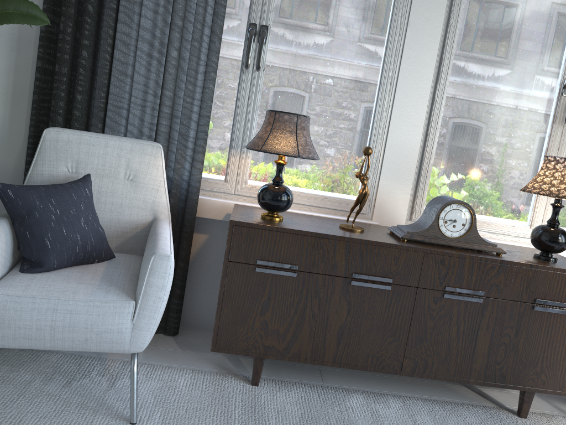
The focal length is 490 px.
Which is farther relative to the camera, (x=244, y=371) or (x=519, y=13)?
(x=519, y=13)

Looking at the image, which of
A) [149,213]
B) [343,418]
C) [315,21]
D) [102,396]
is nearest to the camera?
[102,396]

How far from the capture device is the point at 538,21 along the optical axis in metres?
2.17

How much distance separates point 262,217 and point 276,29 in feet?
2.79

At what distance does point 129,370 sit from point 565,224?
2.01 m

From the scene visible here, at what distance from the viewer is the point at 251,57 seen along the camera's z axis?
2.10 m

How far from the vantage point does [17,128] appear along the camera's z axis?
209 centimetres

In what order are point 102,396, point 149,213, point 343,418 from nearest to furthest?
point 102,396, point 343,418, point 149,213

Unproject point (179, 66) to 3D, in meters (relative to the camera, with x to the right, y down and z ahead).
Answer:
(-0.42, -0.51, 1.97)

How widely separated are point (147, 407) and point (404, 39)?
1.75 meters

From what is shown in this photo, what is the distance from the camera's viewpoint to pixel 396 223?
7.32ft

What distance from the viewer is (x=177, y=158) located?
2004 millimetres

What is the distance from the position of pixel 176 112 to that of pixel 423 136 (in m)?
1.09

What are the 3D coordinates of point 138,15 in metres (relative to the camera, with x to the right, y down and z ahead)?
(-0.58, -0.71, 1.96)

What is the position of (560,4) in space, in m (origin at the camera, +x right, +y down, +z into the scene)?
(1.23, -0.83, 2.17)

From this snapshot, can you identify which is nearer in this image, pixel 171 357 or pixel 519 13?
pixel 171 357

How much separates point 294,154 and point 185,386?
90 cm

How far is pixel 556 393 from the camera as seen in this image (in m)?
1.84

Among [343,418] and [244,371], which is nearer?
[343,418]

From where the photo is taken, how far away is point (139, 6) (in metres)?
1.95

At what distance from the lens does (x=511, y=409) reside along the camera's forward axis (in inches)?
76.7

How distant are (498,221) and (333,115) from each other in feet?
3.00

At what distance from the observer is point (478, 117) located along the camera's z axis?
2.21m
